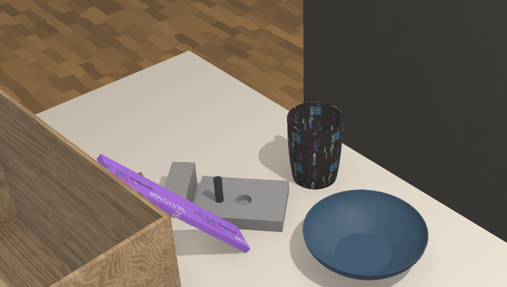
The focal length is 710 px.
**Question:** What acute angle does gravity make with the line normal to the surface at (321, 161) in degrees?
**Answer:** 87

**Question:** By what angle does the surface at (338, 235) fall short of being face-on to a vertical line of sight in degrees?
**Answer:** 29

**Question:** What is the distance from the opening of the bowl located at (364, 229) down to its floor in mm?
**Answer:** 38

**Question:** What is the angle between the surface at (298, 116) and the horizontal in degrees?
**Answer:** 89

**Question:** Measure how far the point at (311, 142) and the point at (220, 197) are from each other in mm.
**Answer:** 140

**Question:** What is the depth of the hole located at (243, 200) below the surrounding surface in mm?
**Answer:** 10

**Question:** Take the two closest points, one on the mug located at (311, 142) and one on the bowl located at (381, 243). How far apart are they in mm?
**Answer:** 55

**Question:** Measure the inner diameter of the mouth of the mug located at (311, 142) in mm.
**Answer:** 74

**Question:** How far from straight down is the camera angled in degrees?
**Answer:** 54

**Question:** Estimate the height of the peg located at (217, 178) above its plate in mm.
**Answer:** 37

